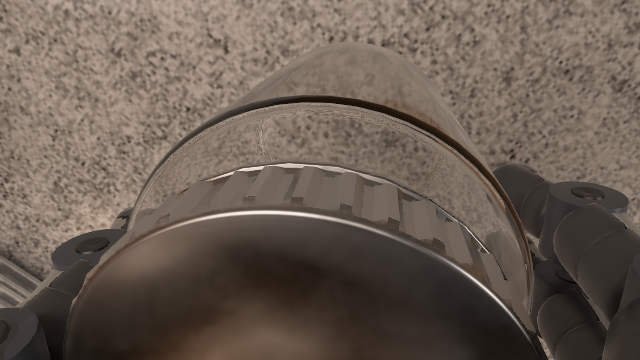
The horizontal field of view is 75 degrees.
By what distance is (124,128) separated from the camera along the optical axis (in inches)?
13.32

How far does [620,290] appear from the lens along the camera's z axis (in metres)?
0.07

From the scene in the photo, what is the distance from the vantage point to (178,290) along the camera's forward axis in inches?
2.50

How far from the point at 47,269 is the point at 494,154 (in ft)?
1.36

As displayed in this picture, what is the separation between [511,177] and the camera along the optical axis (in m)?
0.11

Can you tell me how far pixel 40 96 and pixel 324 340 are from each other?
35.8 cm

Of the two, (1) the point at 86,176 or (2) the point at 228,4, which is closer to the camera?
(2) the point at 228,4

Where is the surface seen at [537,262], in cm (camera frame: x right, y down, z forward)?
(5.9, 2.2, 11.3)

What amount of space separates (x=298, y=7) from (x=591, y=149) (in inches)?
10.01

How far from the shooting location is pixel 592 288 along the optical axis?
7.9 centimetres

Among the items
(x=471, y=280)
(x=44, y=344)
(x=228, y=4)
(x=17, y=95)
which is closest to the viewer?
(x=471, y=280)

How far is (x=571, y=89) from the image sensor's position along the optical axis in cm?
31.6

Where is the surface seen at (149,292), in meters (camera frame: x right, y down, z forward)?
(-0.026, 0.017, 0.064)

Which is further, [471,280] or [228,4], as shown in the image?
[228,4]

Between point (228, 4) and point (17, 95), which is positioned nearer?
point (228, 4)

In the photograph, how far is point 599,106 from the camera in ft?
1.05

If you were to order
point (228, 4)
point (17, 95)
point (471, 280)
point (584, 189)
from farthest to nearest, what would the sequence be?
point (17, 95), point (228, 4), point (584, 189), point (471, 280)

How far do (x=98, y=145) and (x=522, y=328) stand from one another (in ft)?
1.18

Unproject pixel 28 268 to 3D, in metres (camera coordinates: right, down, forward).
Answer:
(-0.273, 0.083, 0.393)

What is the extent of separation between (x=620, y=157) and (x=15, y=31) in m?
0.48

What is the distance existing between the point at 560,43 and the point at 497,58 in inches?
1.77

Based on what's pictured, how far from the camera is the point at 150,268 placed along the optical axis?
6.3cm

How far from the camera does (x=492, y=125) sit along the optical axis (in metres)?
0.33
